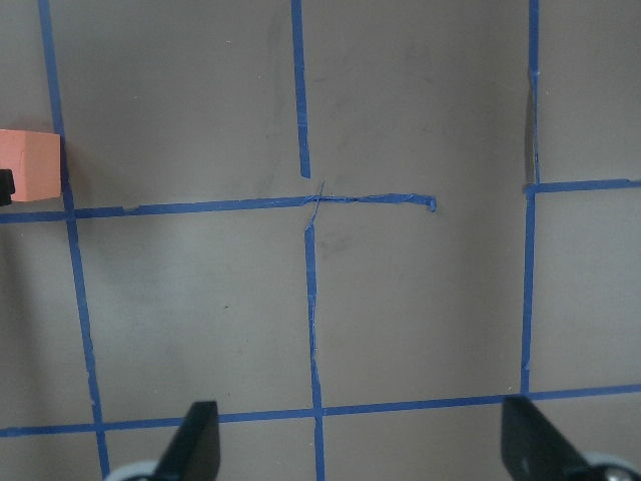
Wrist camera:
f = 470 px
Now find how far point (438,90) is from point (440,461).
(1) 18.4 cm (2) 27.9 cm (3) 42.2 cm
3
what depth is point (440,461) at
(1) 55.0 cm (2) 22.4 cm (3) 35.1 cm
1
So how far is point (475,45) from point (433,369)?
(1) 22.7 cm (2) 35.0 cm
2
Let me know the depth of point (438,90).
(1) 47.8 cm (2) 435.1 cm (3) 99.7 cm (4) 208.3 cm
1
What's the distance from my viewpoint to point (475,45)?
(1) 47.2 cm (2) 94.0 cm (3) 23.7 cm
1
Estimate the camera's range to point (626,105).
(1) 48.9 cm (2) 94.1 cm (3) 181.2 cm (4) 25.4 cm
1
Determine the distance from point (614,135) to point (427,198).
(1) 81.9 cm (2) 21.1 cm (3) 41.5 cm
2
